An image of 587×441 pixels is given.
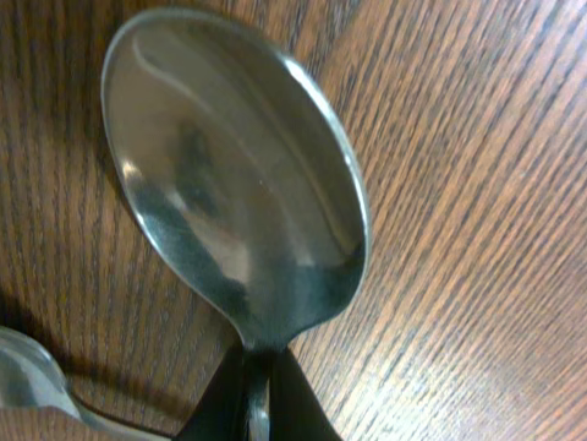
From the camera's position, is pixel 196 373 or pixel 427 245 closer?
pixel 427 245

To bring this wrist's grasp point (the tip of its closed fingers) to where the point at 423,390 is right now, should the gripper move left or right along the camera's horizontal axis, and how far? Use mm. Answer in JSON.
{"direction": "right", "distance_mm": 39}

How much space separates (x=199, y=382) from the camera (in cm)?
9.9

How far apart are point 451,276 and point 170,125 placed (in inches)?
2.32

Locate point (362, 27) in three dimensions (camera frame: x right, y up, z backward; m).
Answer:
(0.010, 0.028, -0.057)

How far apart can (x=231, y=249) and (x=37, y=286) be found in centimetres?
4.9

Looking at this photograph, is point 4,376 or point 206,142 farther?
point 4,376

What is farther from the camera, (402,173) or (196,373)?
(196,373)

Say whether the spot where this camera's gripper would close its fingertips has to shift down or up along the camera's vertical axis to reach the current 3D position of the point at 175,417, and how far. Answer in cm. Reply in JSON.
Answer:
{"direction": "down", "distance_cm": 2.0}

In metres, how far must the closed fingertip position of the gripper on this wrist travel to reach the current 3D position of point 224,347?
0.009

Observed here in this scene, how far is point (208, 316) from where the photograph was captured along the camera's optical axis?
0.087 metres

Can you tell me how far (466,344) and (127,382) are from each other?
8.3 cm

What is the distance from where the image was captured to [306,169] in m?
0.066

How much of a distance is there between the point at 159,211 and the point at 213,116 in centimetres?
2.2

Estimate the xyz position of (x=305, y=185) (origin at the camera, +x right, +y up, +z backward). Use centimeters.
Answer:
(0.2, 0.6, -6.7)

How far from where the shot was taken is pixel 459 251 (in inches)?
3.00

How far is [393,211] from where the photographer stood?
7.2cm

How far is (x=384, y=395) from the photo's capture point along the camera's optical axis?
3.85 inches

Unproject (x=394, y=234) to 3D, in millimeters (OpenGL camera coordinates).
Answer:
(18, -3, -75)

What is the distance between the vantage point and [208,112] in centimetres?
6.2

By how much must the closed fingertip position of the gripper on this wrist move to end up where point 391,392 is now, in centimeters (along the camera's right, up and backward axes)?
(3.2, -0.7, -0.3)

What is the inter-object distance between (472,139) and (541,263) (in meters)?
0.029

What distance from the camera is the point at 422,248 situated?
2.99 inches

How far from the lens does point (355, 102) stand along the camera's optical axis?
63 mm
